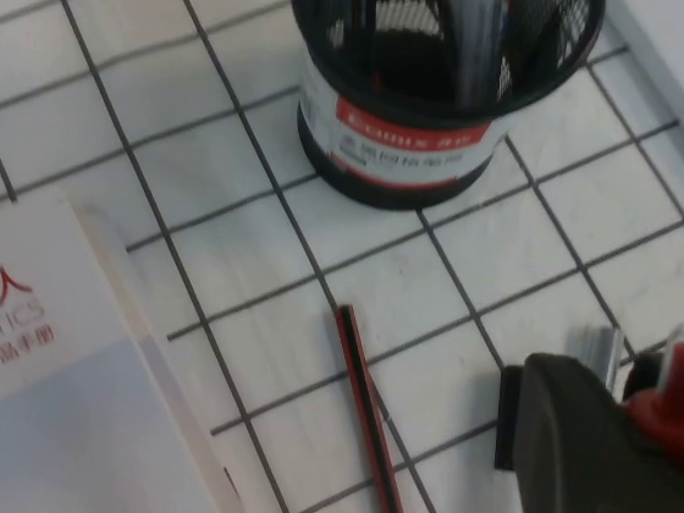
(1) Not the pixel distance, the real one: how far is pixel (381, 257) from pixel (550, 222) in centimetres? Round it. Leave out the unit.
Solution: 7
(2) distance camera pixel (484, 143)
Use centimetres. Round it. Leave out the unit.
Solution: 24
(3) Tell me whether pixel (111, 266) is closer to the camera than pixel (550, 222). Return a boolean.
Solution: True
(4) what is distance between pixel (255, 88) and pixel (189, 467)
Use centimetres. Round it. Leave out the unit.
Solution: 16
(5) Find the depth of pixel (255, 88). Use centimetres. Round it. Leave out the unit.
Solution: 31
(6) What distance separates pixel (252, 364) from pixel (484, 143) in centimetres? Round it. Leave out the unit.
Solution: 12
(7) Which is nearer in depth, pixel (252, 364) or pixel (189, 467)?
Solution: pixel (189, 467)
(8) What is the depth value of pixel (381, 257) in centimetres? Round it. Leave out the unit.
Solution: 29
